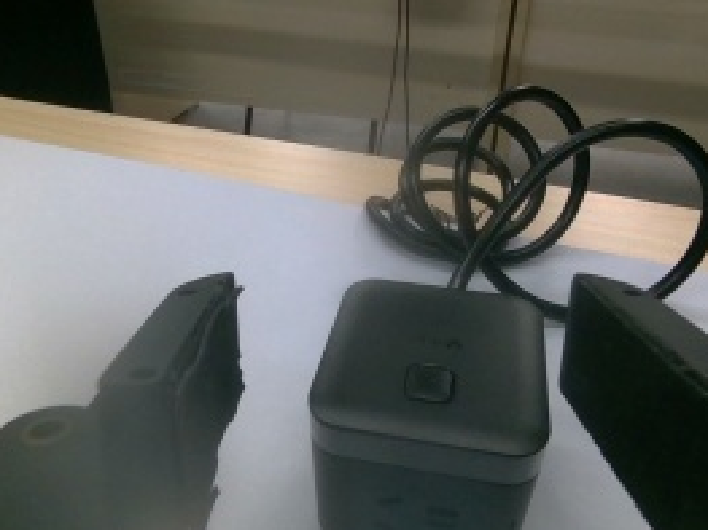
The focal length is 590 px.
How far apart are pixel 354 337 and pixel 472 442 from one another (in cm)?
4.4

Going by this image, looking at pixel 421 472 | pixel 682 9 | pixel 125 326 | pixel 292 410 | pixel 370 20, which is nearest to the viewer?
pixel 421 472

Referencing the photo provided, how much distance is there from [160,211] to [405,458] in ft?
0.78

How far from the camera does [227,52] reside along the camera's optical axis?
1.47m

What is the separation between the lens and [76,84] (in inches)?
47.16

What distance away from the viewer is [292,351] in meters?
0.24

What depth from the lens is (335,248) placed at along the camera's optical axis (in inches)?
11.79

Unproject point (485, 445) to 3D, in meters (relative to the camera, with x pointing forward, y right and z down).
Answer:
(0.136, 0.031, 0.042)

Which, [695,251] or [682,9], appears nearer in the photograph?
[695,251]

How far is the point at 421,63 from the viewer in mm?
1349

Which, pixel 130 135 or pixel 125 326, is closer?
pixel 125 326

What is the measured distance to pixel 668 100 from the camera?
1.25 meters

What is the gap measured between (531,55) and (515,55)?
34 mm

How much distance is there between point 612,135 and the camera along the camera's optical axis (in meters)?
0.23

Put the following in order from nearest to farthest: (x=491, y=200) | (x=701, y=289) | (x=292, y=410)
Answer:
(x=292, y=410)
(x=701, y=289)
(x=491, y=200)

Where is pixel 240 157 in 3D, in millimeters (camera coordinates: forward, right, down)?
(424, -82, -78)

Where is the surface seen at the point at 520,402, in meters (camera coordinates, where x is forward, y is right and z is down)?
(0.144, 0.041, 0.034)

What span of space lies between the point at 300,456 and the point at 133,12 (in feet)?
5.14

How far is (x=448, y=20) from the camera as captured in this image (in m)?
1.28

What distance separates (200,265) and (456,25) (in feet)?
3.81

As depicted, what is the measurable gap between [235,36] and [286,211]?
126.1 centimetres

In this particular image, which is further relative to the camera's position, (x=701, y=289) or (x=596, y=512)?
(x=701, y=289)

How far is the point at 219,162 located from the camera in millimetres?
417
